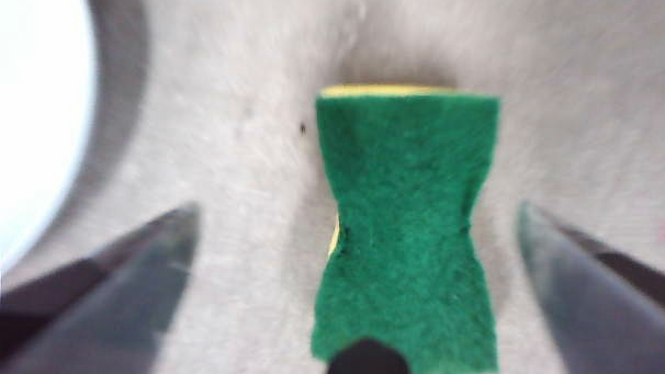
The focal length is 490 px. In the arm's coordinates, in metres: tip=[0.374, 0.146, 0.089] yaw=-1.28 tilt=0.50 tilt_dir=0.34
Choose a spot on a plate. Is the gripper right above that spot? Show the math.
Plate: at (47, 40)
Where the gripper would land: (361, 206)
Error right in the image ≈ -0.127 m
Error up in the image ≈ 0.063 m
Image right, in the arm's axes = (cos(yaw), sin(yaw)) = (cos(-1.28), sin(-1.28)) = (0.287, -0.958)
Image up, in the arm's axes = (-sin(yaw), cos(yaw)) = (0.958, 0.287)
Move = error right × image right + error up × image up = -0.127 × (0.287, -0.958) + 0.063 × (0.958, 0.287) = (0.024, 0.140) m
Goal = tip + move = (0.374, 0.146) + (0.024, 0.140) = (0.398, 0.286) m
Distance to move = √(0.024² + 0.140²) = 0.142 m
Lined up (within 0.02 m)? 0.142 ≥ 0.02, so no
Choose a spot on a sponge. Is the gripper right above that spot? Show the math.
Sponge: at (408, 149)
Where the gripper would land: (361, 206)
Error right in the image ≈ 0.016 m
Error up in the image ≈ 0.020 m
Image right, in the arm's axes = (cos(yaw), sin(yaw)) = (cos(-1.28), sin(-1.28)) = (0.287, -0.958)
Image up, in the arm's axes = (-sin(yaw), cos(yaw)) = (0.958, 0.287)
Move = error right × image right + error up × image up = 0.016 × (0.287, -0.958) + 0.020 × (0.958, 0.287) = (0.024, -0.010) m
Goal = tip + move = (0.374, 0.146) + (0.024, -0.010) = (0.398, 0.136) m
Distance to move = √(0.024² + (-0.010)²) = 0.026 m
Lined up (within 0.02 m)? 0.026 ≥ 0.02, so no
